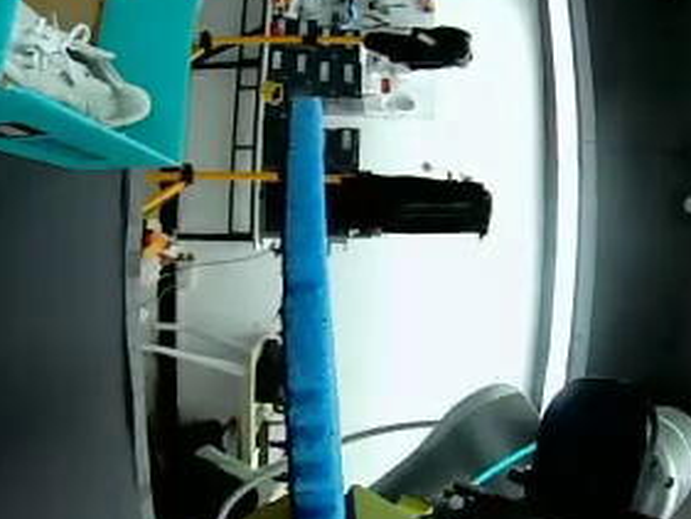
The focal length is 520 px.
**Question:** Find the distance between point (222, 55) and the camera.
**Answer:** approx. 3.19 m

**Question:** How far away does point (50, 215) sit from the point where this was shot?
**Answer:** approx. 0.58 m

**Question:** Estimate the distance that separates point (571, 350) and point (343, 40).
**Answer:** approx. 2.19 m

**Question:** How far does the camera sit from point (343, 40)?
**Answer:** approx. 2.52 m

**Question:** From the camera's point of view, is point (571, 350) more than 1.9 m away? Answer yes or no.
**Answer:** yes

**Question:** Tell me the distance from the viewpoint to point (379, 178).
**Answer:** approx. 2.32 m

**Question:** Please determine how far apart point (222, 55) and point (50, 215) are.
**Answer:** approx. 2.95 m

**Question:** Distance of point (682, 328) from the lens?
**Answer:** approx. 2.76 m

